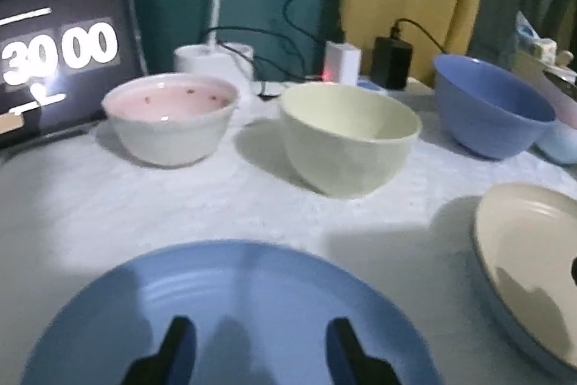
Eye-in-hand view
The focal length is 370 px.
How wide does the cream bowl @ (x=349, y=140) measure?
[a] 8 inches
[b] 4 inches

[b]

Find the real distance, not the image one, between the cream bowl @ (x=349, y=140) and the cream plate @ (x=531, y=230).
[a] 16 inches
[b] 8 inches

[b]

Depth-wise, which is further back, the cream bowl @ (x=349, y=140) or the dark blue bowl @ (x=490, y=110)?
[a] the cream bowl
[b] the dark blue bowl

[b]

